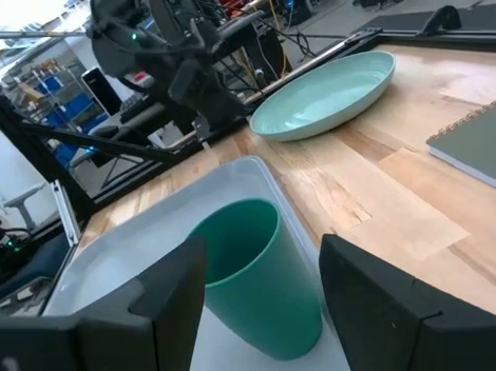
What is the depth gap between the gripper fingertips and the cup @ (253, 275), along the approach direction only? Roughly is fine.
~8 cm
